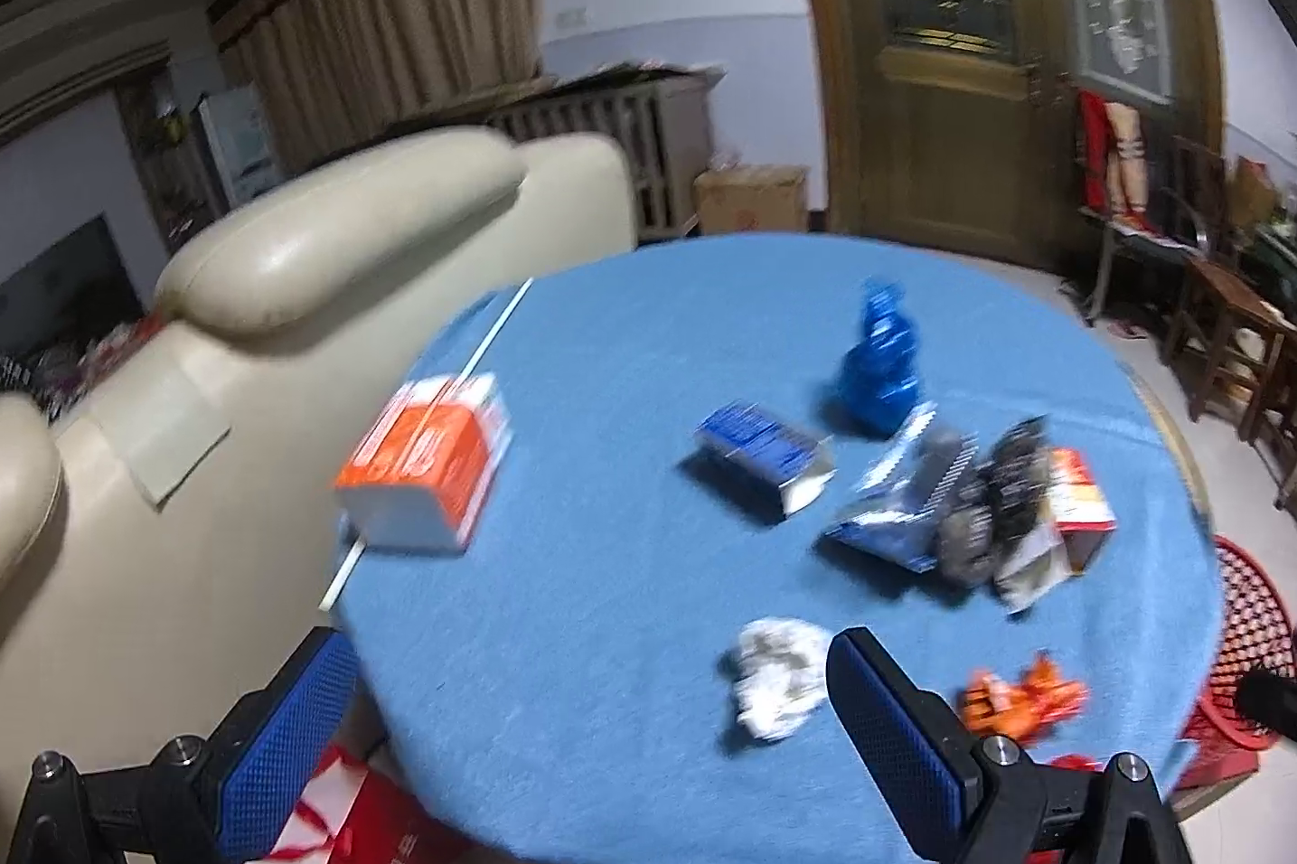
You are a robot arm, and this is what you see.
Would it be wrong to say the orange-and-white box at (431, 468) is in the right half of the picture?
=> yes
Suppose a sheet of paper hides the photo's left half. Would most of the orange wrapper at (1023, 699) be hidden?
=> no
